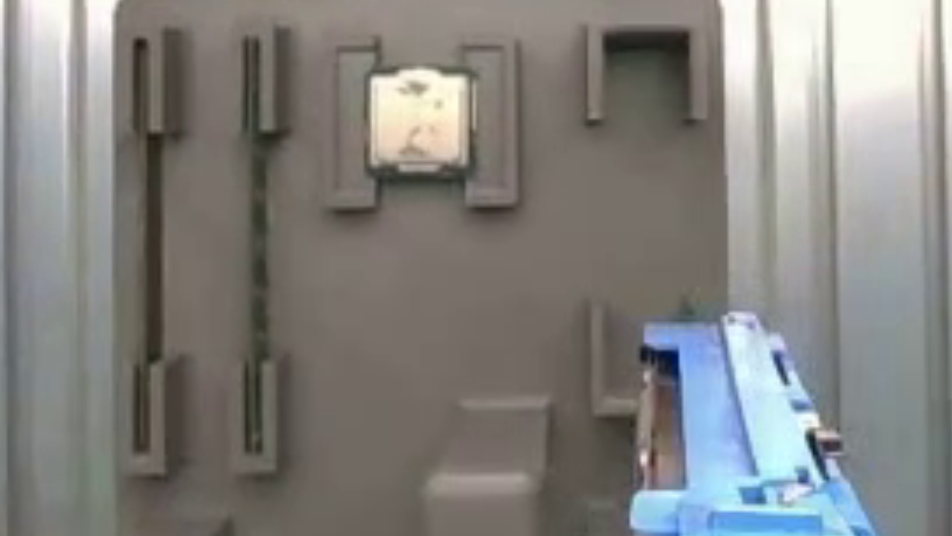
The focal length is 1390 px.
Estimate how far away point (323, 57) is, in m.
0.464
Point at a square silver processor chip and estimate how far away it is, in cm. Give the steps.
Position in the image: (418, 106)
Edges: (420, 68), (420, 176)
Apparent size = 176 − 68 = 108 px
Real size ≈ 3.6 cm
Distance from the camera = focal length × real size ÷ apparent size = 1390 × 3.6 ÷ 108 = 46.3 cm
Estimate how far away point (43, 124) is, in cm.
47.0
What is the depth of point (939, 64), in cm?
49.1
